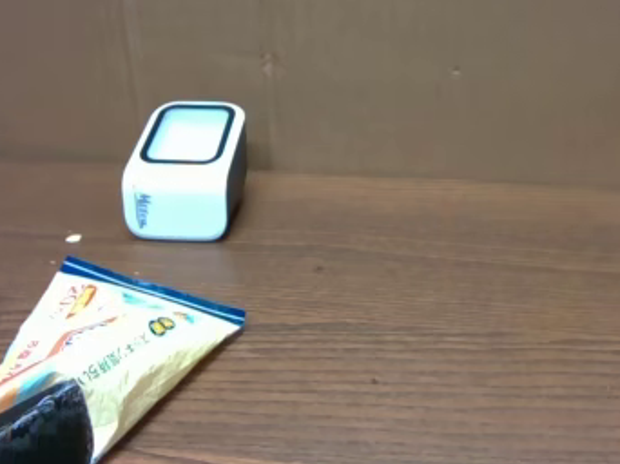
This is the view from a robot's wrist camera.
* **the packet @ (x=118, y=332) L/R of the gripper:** left
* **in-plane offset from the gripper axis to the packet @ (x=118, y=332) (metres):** 0.14 left, 0.13 down
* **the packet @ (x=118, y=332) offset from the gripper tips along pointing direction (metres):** 0.19
